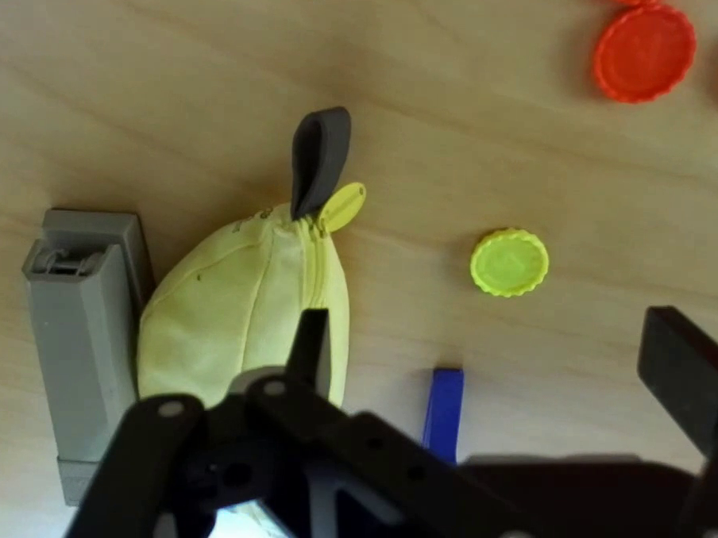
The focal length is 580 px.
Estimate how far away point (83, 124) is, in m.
0.23
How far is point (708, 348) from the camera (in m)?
0.13
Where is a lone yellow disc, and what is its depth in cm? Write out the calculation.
Pixel: (508, 263)
Edge pixels: (469, 270), (548, 255)
Span in the image = √((548 − 469)² + (270 − 255)²) = 80 px
Physical span ≈ 3.3 cm
Depth = focal length × physical span ÷ span in the image = 580 × 3.3 ÷ 80 = 23.9 cm
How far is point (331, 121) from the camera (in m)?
0.18
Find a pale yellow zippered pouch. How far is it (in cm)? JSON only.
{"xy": [229, 300], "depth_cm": 22.4}
